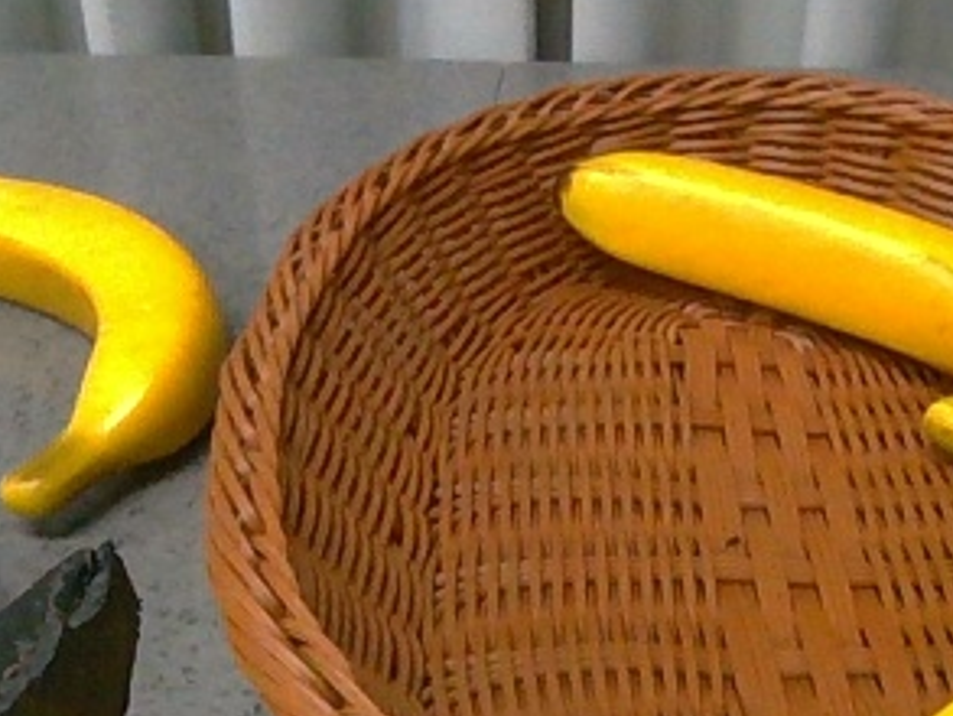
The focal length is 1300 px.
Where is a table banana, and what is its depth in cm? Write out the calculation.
Position in the image: (886, 275)
Opposite edges: (841, 329), (887, 207)
Size in the image = √((887 - 841)² + (329 - 207)²) = 130 px
Physical size ≈ 3.9 cm
Distance from the camera = focal length × physical size / size in the image = 1300 × 3.9 / 130 = 39.0 cm
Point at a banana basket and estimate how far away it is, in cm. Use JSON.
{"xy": [596, 551], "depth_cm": 32.4}
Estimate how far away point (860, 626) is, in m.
0.301
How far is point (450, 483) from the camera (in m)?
0.345
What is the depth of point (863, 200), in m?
0.432
